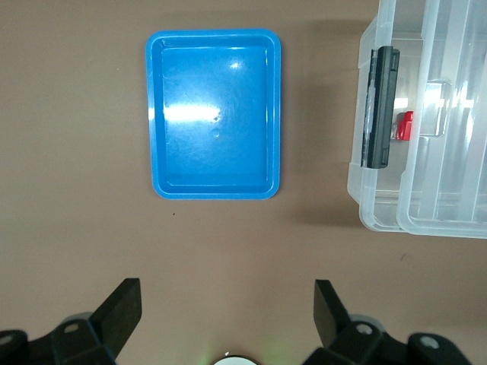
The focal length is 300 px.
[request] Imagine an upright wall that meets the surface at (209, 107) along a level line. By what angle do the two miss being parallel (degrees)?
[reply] 90
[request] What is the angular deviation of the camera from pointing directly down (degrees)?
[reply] 10
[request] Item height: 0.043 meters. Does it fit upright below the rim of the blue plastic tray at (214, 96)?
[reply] no
